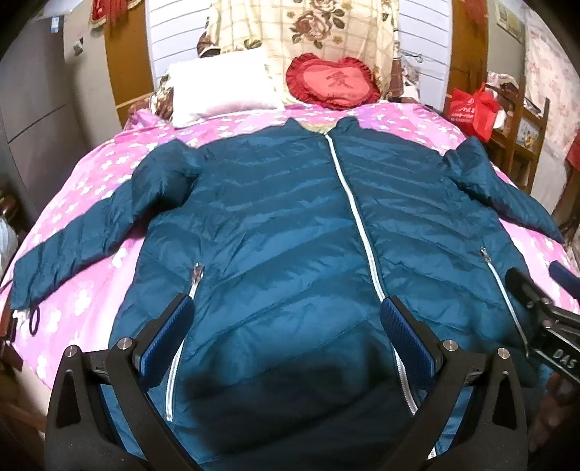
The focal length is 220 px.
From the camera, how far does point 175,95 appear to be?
26.41 inches

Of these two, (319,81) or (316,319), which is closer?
(316,319)

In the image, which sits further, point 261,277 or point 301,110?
point 301,110

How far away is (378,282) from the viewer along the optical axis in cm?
19.7

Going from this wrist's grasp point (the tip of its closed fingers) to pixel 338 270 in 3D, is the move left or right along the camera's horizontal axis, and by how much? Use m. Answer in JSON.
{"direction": "right", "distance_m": 0.048}

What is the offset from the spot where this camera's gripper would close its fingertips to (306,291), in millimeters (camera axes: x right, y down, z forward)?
(17, 10, 52)

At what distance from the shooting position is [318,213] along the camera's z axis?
259 millimetres

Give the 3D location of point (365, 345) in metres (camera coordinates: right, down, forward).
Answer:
(0.058, 0.079, 0.143)

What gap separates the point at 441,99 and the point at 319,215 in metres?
1.427

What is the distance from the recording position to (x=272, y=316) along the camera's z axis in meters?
0.167

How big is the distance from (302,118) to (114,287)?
66.8 cm

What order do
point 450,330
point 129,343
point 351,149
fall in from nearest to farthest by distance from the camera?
point 129,343, point 450,330, point 351,149

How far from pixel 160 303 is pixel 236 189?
19.1 cm

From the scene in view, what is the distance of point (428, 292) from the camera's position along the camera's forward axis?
0.571ft

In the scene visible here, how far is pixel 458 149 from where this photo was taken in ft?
1.156

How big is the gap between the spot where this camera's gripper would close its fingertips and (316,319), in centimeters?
4.8

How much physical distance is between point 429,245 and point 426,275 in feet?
0.144

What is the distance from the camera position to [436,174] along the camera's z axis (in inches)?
13.63

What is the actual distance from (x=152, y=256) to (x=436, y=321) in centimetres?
29.8

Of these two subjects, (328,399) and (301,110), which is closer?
(328,399)

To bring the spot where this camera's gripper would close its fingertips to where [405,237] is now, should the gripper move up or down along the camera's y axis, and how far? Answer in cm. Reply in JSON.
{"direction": "up", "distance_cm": 3.4}

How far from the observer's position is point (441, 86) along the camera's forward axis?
34.69 inches

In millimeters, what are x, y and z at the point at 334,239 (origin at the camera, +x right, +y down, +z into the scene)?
(49, 2, 228)

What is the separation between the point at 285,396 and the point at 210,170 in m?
0.338

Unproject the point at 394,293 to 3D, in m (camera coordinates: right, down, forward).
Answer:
(0.097, 0.050, 0.182)

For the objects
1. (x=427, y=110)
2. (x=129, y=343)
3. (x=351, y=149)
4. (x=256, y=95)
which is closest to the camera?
(x=129, y=343)

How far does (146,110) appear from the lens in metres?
0.687
